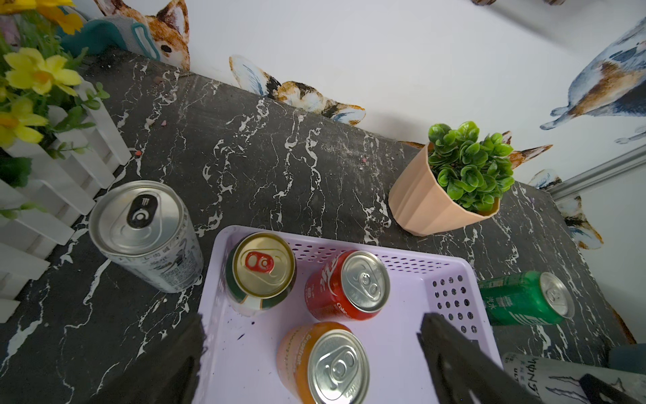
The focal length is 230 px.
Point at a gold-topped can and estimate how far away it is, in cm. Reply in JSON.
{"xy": [261, 261], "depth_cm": 19.9}
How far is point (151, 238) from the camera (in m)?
0.156
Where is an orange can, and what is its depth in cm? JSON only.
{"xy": [321, 358], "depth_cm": 18.3}
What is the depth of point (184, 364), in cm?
8.1
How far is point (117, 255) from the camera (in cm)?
14.5
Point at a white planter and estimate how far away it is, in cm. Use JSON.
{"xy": [64, 186], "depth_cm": 23.0}
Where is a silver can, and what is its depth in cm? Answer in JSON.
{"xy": [142, 233], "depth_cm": 15.5}
